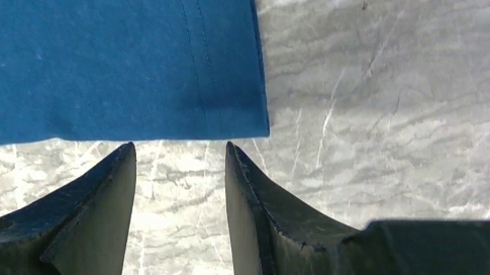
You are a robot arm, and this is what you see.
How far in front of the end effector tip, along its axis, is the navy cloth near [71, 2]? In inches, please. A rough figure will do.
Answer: 2
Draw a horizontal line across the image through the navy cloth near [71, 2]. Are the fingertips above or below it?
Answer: below
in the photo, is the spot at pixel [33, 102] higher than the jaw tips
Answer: yes
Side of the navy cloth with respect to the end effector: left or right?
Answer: left
